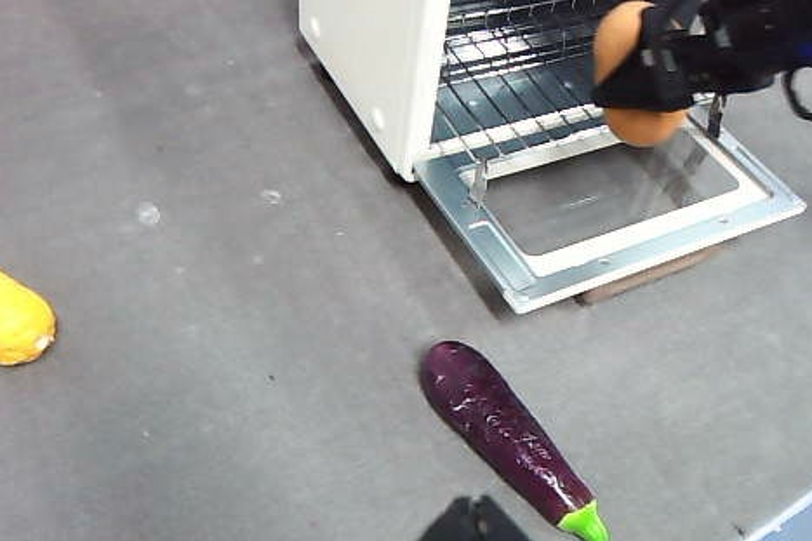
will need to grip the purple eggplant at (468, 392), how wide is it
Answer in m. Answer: 0.040 m.
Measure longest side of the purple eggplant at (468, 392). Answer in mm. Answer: 162 mm.
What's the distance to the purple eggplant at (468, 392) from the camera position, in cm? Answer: 50.7 cm.
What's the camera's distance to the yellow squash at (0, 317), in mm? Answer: 477 mm.
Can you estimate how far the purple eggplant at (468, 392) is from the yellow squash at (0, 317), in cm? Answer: 28.6 cm.
